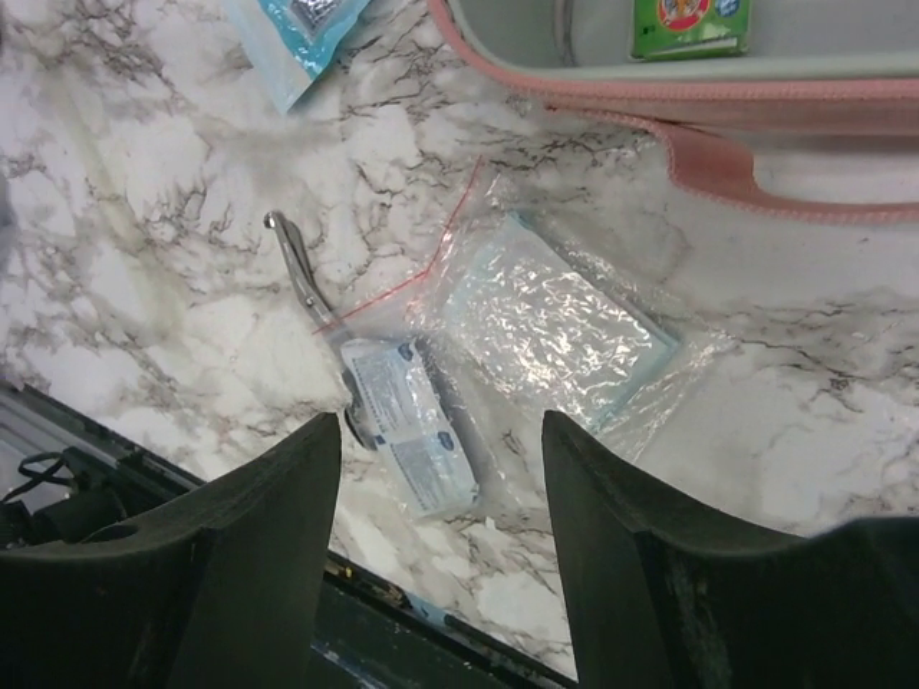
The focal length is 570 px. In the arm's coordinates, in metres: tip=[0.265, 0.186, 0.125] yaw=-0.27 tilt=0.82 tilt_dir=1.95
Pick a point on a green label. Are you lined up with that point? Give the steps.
Green label: pixel (675, 29)
Spot straight below the gripper: (588, 340)
Offset right in the image ≈ 0.034 m
Offset up in the image ≈ 0.107 m
Image right, in the arm's axes = (cos(yaw), sin(yaw)) = (cos(-0.27), sin(-0.27)) = (0.964, -0.267)
Image up, in the arm's axes = (-sin(yaw), cos(yaw)) = (0.267, 0.964)
Move = offset right × image right + offset up × image up = 0.034 × (0.964, -0.267) + 0.107 × (0.267, 0.964) = (0.061, 0.094) m
New position = tip + move = (0.265, 0.186) + (0.061, 0.094) = (0.326, 0.280) m
Length of the move = √(0.061² + 0.094²) = 0.112 m
Lined up (within 0.02 m)? 0.112 ≥ 0.02, so no
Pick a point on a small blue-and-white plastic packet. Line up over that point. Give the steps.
Small blue-and-white plastic packet: pixel (292, 36)
Spot straight below the gripper: (588, 340)
Offset right in the image ≈ -0.148 m
Offset up in the image ≈ 0.136 m
Image right, in the arm's axes = (cos(yaw), sin(yaw)) = (cos(-0.27), sin(-0.27)) = (0.964, -0.267)
Image up, in the arm's axes = (-sin(yaw), cos(yaw)) = (0.267, 0.964)
Move = offset right × image right + offset up × image up = -0.148 × (0.964, -0.267) + 0.136 × (0.267, 0.964) = (-0.106, 0.171) m
New position = tip + move = (0.265, 0.186) + (-0.106, 0.171) = (0.159, 0.357) m
Length of the move = √((-0.106)² + 0.171²) = 0.201 m
Lined up already (within 0.02 m)? 0.201 ≥ 0.02, so no
